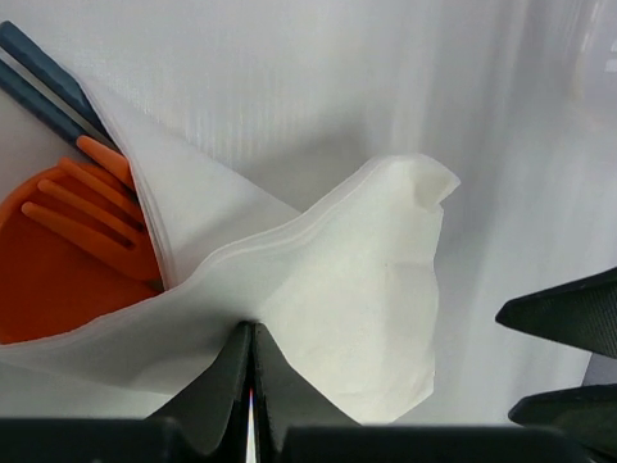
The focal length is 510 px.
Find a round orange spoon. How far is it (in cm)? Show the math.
Position in the image: (39, 267)
Edges: (20, 185), (78, 326)
Size in the image = sqrt((78 - 20)^2 + (326 - 185)^2) = 152 px
Physical size ≈ 3.5 cm
Distance from the camera = focal length * physical size / size in the image = 510 * 3.5 / 152 = 11.7 cm
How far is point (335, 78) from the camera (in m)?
0.159
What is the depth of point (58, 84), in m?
0.104
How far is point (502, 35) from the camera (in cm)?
22.0
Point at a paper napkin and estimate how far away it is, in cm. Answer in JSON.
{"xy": [359, 260], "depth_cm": 16.7}
